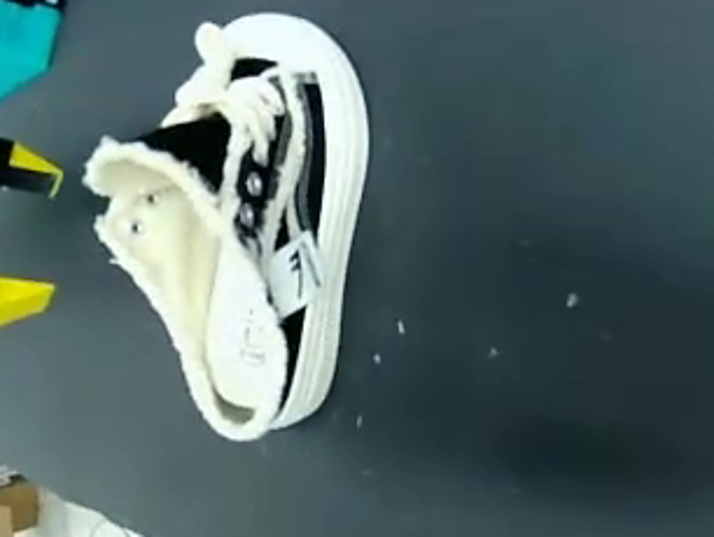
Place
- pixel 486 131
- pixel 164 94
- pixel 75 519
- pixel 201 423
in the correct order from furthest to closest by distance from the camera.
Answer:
pixel 75 519 → pixel 164 94 → pixel 201 423 → pixel 486 131

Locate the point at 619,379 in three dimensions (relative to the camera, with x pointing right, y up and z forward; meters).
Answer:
(0.141, -0.046, 0.229)

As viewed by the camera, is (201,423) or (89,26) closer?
(201,423)

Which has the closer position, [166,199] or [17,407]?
[166,199]

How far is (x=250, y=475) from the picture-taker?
30.9 centimetres

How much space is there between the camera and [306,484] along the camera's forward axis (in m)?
0.291

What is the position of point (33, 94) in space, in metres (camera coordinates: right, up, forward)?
(-0.351, 0.236, 0.466)

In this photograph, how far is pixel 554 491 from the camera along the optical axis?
0.768ft

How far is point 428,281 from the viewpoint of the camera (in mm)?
275

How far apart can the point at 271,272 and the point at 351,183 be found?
0.078 m

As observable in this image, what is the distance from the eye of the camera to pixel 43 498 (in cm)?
158.6

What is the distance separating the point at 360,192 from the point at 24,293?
194 millimetres

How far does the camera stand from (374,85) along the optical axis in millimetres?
297

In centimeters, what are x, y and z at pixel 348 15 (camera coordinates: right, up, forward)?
(0.5, 17.7, 30.8)

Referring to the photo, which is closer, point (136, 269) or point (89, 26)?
point (136, 269)

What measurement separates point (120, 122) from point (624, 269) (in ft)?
1.301

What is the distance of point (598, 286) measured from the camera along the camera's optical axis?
9.39 inches

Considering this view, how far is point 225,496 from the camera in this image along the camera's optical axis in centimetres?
31.6

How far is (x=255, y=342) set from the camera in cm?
24.2

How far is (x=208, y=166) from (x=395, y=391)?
6.26 inches

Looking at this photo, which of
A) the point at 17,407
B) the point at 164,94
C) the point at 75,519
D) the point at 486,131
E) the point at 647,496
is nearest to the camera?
the point at 647,496

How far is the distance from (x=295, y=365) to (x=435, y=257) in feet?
0.325

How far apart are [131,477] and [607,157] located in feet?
1.393
